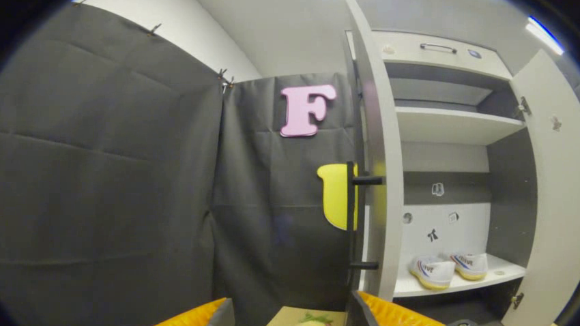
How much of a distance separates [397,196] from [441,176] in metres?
0.659

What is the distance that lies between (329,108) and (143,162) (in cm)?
99.4

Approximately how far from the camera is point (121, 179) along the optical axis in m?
0.630

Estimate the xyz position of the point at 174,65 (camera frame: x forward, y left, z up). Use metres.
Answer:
(0.948, 0.609, 0.621)

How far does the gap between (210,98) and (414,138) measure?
114.6 cm

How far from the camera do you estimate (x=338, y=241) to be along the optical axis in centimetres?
96.0

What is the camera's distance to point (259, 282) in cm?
99.3

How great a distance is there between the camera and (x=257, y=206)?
1.087 m

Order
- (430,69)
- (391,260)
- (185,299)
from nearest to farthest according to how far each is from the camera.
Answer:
(391,260)
(430,69)
(185,299)

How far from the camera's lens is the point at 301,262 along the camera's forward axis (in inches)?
38.54

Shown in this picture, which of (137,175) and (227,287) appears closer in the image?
(137,175)

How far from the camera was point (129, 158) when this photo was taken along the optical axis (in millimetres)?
680

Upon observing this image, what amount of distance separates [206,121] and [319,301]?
4.266ft

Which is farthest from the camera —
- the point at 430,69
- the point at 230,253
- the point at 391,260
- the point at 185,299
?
the point at 230,253

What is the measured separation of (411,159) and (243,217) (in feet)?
2.782

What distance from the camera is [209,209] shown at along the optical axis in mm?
1097

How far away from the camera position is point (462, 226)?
608 millimetres

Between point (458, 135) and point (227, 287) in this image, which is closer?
point (458, 135)

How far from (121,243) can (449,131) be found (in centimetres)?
119.8

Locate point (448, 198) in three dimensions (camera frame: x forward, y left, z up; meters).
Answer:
(0.647, -0.591, -0.129)

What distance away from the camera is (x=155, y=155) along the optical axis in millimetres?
809

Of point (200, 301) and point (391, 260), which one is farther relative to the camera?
point (200, 301)

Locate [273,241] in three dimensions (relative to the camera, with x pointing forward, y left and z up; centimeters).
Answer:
(102.5, 8.1, -44.6)
